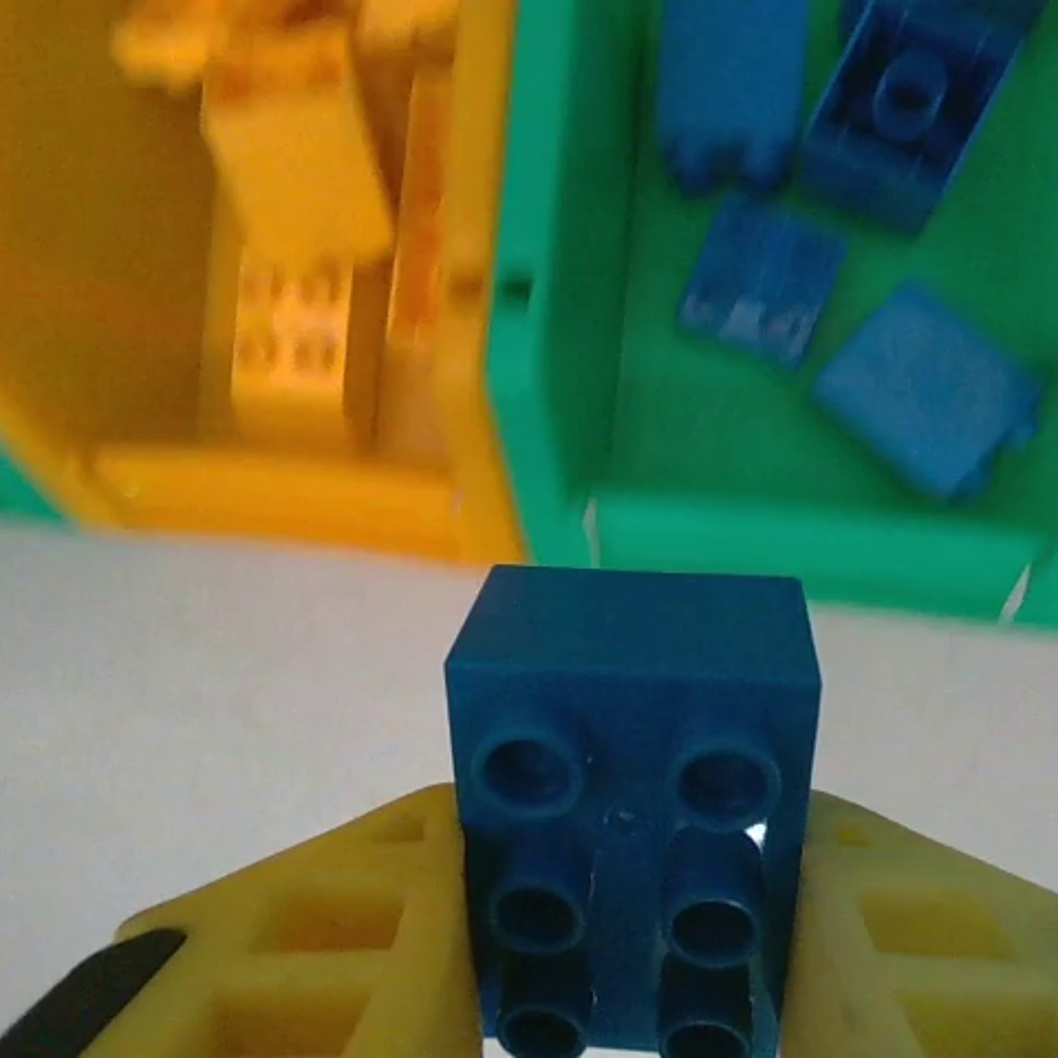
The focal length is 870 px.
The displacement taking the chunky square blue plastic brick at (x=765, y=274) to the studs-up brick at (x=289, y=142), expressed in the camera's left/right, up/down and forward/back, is 10.4 cm left, 2.4 cm up and 1.6 cm back.
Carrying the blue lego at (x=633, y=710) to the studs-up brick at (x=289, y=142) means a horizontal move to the left in the frame.
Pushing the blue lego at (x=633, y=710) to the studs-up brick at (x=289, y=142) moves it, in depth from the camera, farther
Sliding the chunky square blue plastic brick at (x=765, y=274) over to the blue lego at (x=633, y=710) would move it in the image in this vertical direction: down.
